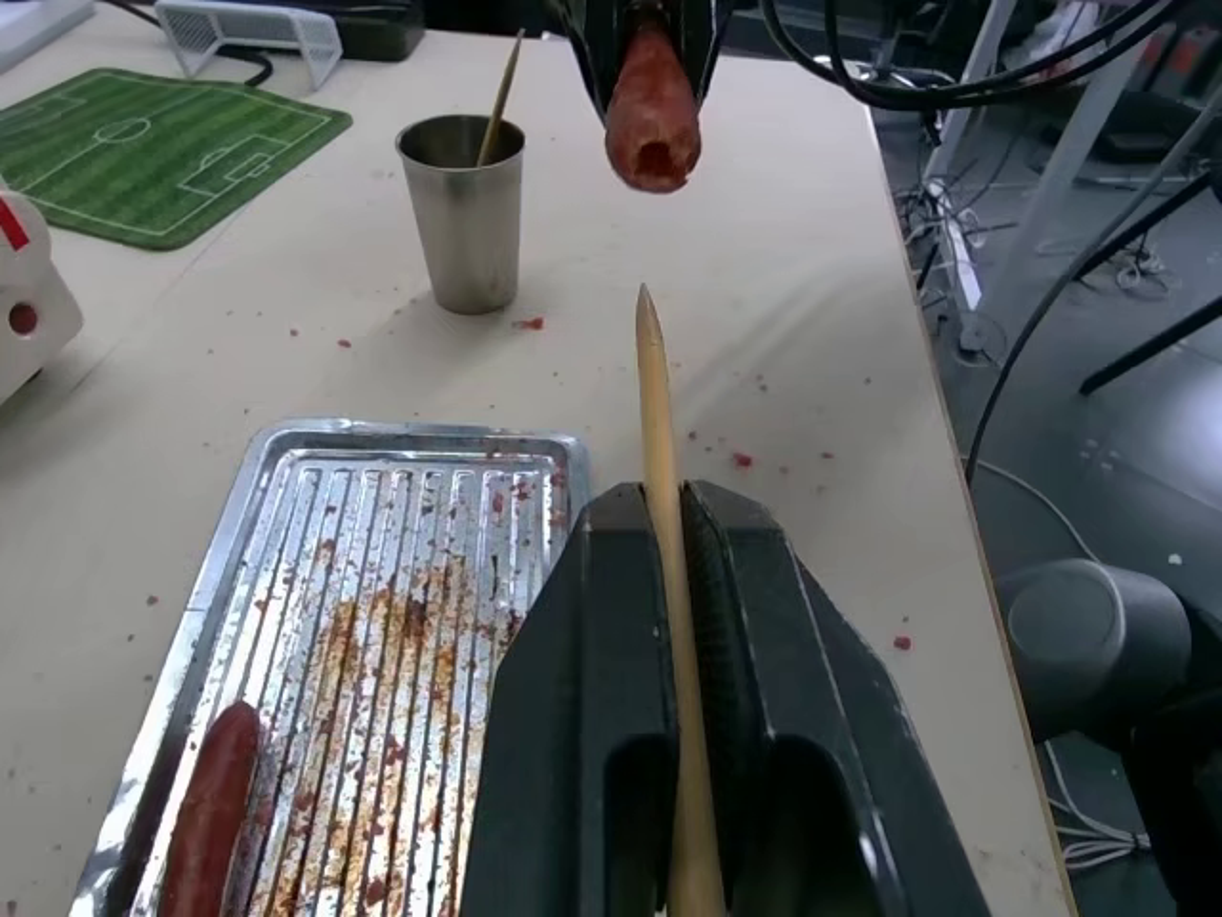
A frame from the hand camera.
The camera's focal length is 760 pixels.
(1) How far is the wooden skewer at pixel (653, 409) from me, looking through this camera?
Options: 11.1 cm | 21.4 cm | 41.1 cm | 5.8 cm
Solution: 11.1 cm
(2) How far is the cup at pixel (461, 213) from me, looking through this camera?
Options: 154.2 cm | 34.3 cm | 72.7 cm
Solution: 34.3 cm
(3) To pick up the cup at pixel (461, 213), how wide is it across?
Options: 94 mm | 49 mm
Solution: 49 mm
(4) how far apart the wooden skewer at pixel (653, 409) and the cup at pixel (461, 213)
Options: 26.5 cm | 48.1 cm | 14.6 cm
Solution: 26.5 cm
